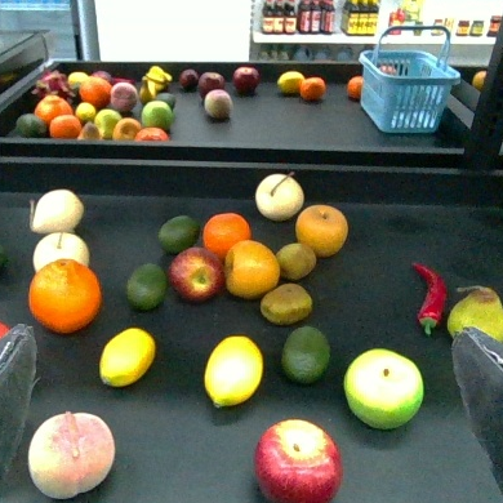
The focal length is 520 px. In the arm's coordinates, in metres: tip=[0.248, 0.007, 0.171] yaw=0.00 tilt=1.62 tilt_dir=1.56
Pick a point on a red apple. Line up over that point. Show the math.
Red apple: at (298, 468)
Spot straight below the gripper: below the image
Offset right in the image ≈ 0.074 m
Offset up in the image ≈ 0.237 m
Image right, in the arm's axes = (cos(yaw), sin(yaw)) = (cos(0.00), sin(0.00)) = (1.000, 0.000)
Image up, in the arm's axes = (-sin(yaw), cos(yaw)) = (0.000, 1.000)
Move = offset right × image right + offset up × image up = 0.074 × (1.000, 0.000) + 0.237 × (0.000, 1.000) = (0.074, 0.237) m
Target = tip + move = (0.248, 0.007) + (0.074, 0.237) = (0.322, 0.244) m
Length of the move = √(0.074² + 0.237²) = 0.248 m
Lined up before the move (within 0.02 m)? 0.248 ≥ 0.02, so no
